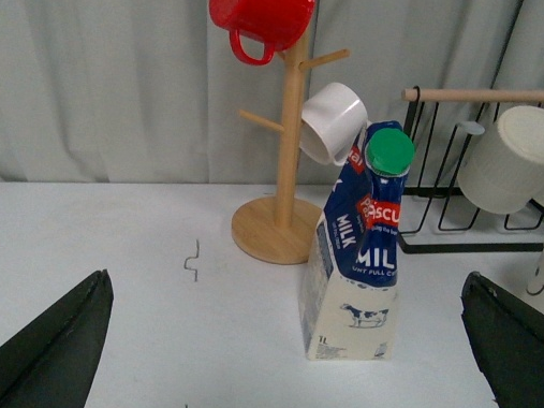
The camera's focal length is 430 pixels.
Compared with the fingertips, the green cap sits off to the side by 9 cm to the right.
The lateral shift required before the jaws line up with the cup seen at (334, 114) is 9 cm to the right.
In the pointing direction, the distance still to close between the jaws and the green cap is 18 cm.
